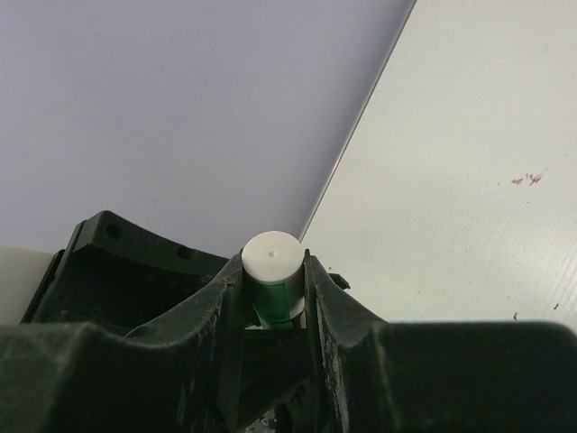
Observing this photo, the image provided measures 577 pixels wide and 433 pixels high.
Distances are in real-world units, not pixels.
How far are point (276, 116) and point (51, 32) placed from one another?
0.32 metres

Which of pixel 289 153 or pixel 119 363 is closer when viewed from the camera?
pixel 119 363

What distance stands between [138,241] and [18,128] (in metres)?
0.43

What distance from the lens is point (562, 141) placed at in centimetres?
31.9

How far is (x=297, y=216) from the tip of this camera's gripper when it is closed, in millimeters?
522

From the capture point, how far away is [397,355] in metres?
0.03

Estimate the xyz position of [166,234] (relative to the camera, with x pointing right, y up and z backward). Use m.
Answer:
(-0.203, -0.027, -0.575)

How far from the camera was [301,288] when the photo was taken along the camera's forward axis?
0.14 meters

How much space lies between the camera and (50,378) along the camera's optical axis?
3.1 centimetres

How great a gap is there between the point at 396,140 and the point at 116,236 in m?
0.44

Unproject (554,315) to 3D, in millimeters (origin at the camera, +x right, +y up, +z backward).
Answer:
(212, -78, -281)

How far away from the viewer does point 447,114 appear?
44.2cm

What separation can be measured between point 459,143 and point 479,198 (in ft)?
0.26

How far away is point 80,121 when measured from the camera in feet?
1.57

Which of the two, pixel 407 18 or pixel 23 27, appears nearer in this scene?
pixel 23 27

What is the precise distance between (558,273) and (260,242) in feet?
0.92

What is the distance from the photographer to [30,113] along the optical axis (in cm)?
45.1

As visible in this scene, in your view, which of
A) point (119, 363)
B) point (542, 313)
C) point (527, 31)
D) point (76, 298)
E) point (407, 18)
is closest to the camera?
point (119, 363)

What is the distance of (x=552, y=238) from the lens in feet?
0.98

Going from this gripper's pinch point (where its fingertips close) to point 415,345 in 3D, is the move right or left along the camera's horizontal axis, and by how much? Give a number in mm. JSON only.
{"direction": "right", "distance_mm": 18}

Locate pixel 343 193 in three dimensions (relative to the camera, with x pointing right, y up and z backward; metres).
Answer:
(0.084, 0.040, -0.570)

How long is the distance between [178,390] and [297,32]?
61.4 cm

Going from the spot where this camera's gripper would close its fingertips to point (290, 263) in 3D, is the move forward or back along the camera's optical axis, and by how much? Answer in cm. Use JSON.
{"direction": "back", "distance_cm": 2.0}

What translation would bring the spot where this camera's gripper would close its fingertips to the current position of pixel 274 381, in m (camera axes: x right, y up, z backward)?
(-0.001, -0.054, -0.011)

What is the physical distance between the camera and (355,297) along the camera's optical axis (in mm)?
471

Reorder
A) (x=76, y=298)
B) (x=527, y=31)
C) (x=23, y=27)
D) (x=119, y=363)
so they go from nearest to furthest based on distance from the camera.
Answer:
1. (x=119, y=363)
2. (x=76, y=298)
3. (x=527, y=31)
4. (x=23, y=27)

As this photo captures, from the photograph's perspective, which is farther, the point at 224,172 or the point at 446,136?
the point at 224,172
